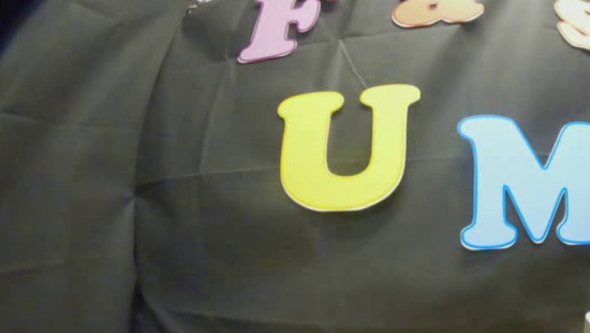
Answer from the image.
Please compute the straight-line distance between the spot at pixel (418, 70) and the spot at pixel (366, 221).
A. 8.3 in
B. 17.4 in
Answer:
B
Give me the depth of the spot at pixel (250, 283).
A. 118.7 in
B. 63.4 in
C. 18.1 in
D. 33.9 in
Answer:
D
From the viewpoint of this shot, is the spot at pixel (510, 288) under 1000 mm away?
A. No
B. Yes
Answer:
B
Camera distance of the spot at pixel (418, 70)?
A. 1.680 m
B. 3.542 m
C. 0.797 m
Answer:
C
